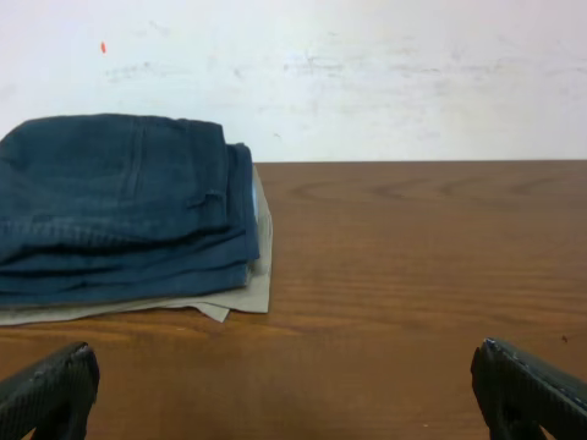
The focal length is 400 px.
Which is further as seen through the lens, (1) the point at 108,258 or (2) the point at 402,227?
(2) the point at 402,227

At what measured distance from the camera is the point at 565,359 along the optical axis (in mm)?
304

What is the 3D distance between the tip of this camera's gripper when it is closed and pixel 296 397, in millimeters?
195

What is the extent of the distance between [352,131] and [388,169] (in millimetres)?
78

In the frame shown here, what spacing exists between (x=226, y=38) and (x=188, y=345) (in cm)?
38.8

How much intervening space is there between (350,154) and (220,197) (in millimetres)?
305

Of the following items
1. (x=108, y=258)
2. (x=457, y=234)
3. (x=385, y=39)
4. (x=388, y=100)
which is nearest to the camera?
(x=108, y=258)

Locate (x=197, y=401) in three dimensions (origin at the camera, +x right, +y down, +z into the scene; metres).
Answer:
(-0.065, 0.122, 0.265)

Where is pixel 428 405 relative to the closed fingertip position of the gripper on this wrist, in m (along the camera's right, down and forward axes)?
(0.094, 0.092, 0.174)

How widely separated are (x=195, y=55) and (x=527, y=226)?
46.4 cm

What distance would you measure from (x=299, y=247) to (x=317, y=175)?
18.3cm

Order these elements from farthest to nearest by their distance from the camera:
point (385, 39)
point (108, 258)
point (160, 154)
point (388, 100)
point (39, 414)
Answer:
point (388, 100) > point (385, 39) > point (160, 154) > point (108, 258) > point (39, 414)

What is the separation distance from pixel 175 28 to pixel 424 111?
1.184ft

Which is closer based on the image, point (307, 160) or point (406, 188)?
point (406, 188)

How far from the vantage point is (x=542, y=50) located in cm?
55.0

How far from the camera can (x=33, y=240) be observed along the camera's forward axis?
0.27 metres

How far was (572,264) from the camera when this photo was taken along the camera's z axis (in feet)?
1.34

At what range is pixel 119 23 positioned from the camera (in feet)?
1.61

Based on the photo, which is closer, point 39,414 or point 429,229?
point 39,414

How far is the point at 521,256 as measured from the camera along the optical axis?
42.1cm

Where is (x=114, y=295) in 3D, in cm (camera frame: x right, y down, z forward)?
(-13.9, 5.8, 30.5)

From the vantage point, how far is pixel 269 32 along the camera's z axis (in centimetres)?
51.0

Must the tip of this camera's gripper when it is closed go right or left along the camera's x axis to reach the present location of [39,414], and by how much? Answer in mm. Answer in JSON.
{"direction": "left", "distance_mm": 45}

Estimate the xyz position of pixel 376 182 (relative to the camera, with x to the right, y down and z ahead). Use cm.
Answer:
(11.5, -5.2, 55.8)

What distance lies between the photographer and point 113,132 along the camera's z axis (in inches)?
16.99

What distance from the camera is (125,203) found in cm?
33.1

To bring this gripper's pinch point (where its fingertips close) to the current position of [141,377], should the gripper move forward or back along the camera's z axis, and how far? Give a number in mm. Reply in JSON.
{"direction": "forward", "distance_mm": 185}
